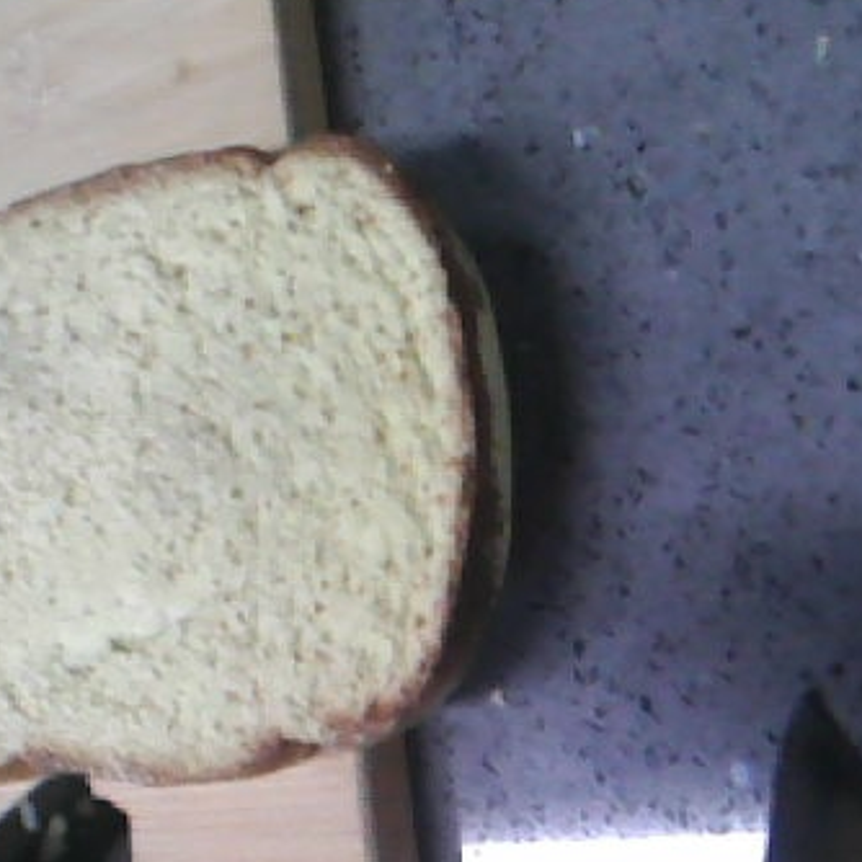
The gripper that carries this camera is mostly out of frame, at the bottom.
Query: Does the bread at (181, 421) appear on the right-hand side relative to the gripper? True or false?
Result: false
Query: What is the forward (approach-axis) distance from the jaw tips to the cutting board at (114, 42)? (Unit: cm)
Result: 18.5
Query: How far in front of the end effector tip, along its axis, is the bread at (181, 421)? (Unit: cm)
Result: 12.2
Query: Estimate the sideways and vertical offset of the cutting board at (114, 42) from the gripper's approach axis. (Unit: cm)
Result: left: 6.6; up: 6.9
